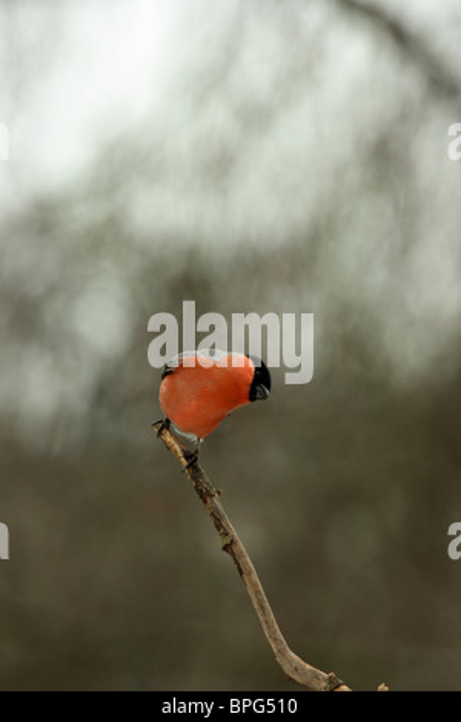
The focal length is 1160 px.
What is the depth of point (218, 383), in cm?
94.1
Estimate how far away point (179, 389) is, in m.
0.965
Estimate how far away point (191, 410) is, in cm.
95.8
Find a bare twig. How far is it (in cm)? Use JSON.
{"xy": [249, 576], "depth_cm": 91.1}
